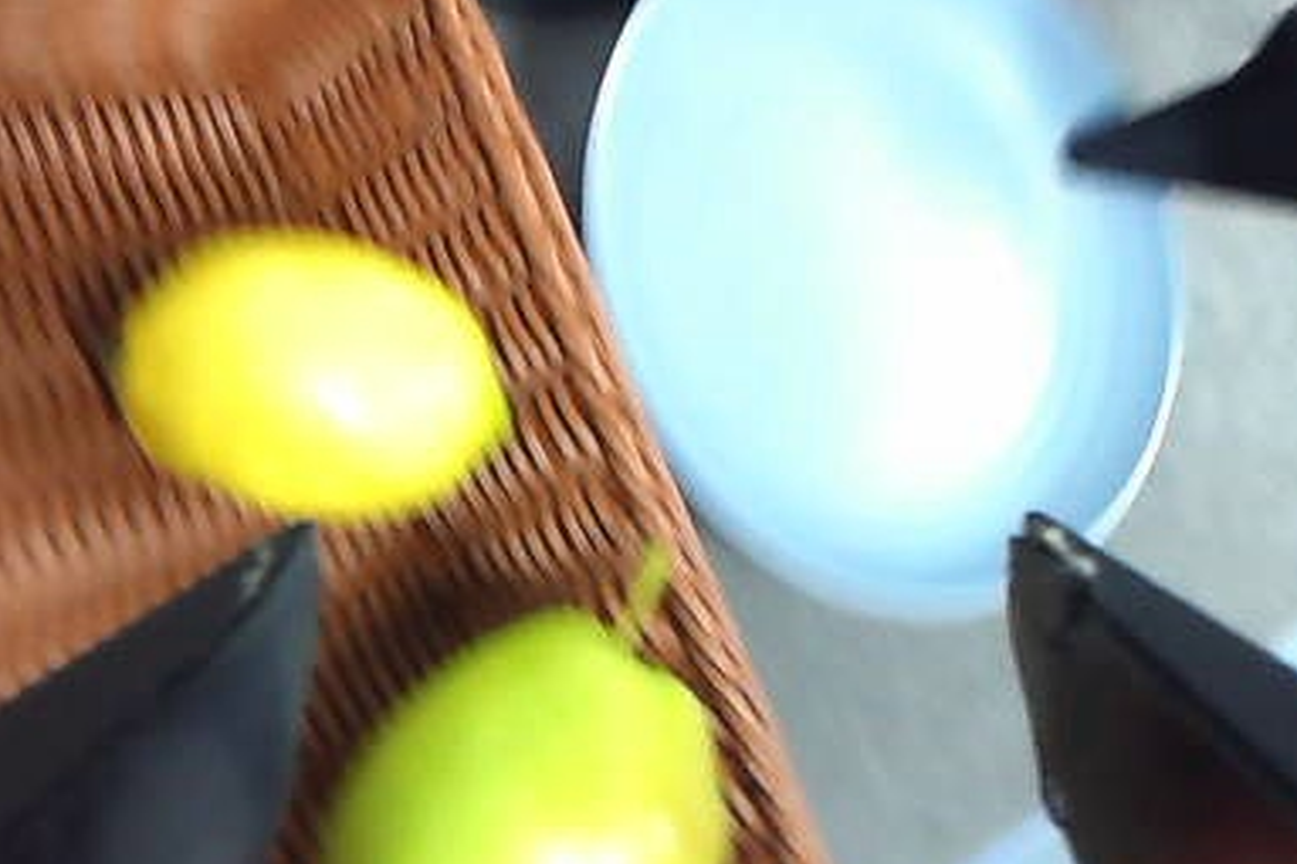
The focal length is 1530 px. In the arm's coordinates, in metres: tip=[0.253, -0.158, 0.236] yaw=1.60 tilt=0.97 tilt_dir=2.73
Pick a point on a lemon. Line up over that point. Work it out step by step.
Lemon: pixel (299, 374)
Where the gripper would land: (70, 850)
Offset right in the image ~ 0.014 m
Offset up in the image ~ 0.080 m
Image right, in the arm's axes = (cos(yaw), sin(yaw)) = (cos(1.60), sin(1.60)) = (-0.029, 1.000)
Image up, in the arm's axes = (-sin(yaw), cos(yaw)) = (-1.000, -0.029)
Move = offset right * image right + offset up * image up = 0.014 * (-0.029, 1.000) + 0.080 * (-1.000, -0.029) = (-0.080, 0.012) m
Goal = tip + move = (0.253, -0.158) + (-0.080, 0.012) = (0.173, -0.146) m
Distance to move = sqrt((-0.080)**2 + 0.012**2) = 0.081 m
Lined up to begin with (within 0.02 m)? 0.081 >= 0.02, so no
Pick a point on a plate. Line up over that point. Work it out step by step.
Plate: pixel (895, 326)
Where the gripper would land: (70, 850)
Offset right in the image ~ 0.221 m
Offset up in the image ~ 0.166 m
Image right, in the arm's axes = (cos(yaw), sin(yaw)) = (cos(1.60), sin(1.60)) = (-0.029, 1.000)
Image up, in the arm's axes = (-sin(yaw), cos(yaw)) = (-1.000, -0.029)
Move = offset right * image right + offset up * image up = 0.221 * (-0.029, 1.000) + 0.166 * (-1.000, -0.029) = (-0.172, 0.216) m
Goal = tip + move = (0.253, -0.158) + (-0.172, 0.216) = (0.081, 0.058) m
Distance to move = sqrt((-0.172)**2 + 0.216**2) = 0.276 m
Lined up to begin with (within 0.02 m)? 0.276 >= 0.02, so no
